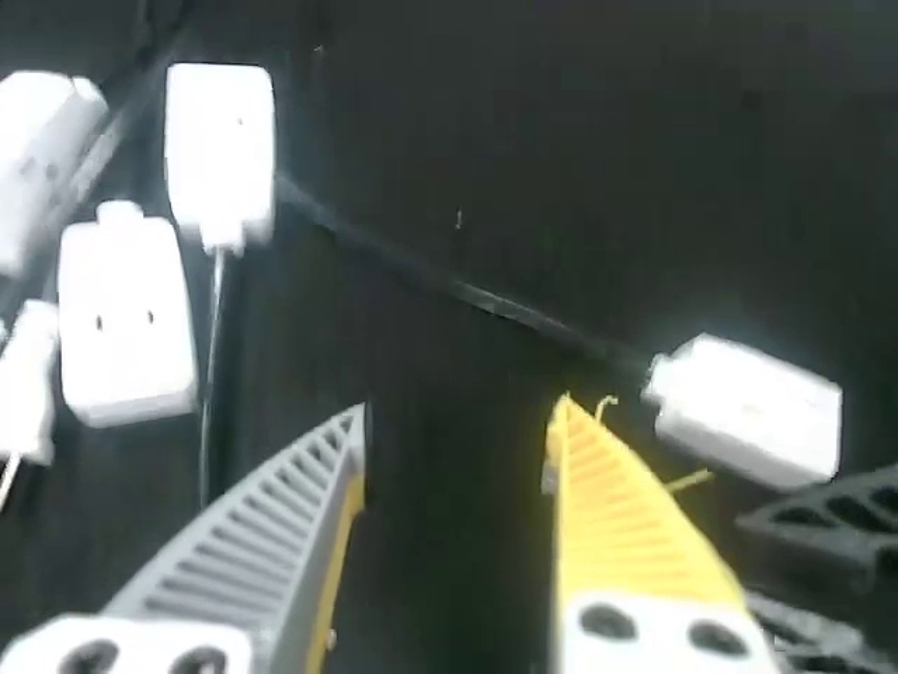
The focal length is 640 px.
- Between the white rectangular plastic outlet block near x=126, y=333 and the small white connector near x=740, y=407, how far is it? Report lengths in metres.
- Measured in 3D, the distance from the small white connector near x=740, y=407 to the white rectangular plastic outlet block near x=126, y=333 is 0.168m.
- How wide is the small white connector near x=740, y=407 from the gripper's point of view? Report lengths in metres.
- The width of the small white connector near x=740, y=407 is 0.034m.
- what is distance of the white rectangular plastic outlet block near x=126, y=333 to the camera
Report lengths in metres.
- From where the picture was taken, the white rectangular plastic outlet block near x=126, y=333 is about 0.168m away.
